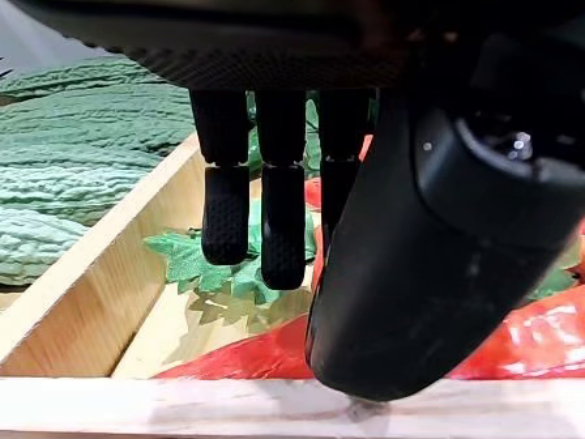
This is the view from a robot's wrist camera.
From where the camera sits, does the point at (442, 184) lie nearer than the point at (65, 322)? Yep.
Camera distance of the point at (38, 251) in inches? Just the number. 8.5
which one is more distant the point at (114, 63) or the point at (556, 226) point at (114, 63)
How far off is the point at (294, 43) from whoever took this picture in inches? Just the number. 2.1
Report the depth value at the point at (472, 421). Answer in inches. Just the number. 3.3
